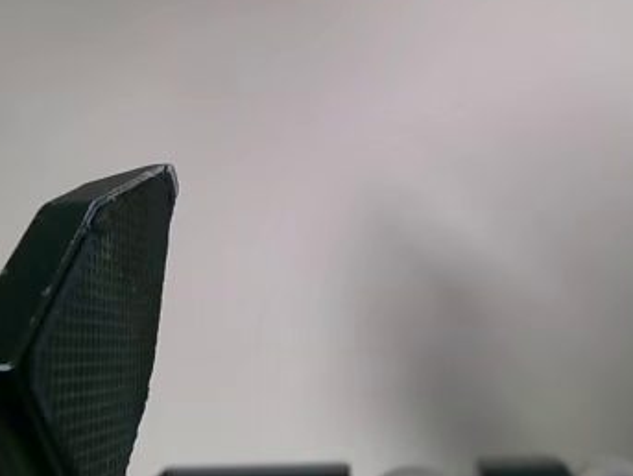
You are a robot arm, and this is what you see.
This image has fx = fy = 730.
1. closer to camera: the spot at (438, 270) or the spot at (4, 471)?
the spot at (4, 471)
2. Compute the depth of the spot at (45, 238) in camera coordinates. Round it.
3 inches
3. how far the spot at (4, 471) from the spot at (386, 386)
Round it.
4 inches
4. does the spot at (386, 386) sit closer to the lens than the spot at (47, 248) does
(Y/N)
N
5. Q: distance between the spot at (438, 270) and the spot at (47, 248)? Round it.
5 inches
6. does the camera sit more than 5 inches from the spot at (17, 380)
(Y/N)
N
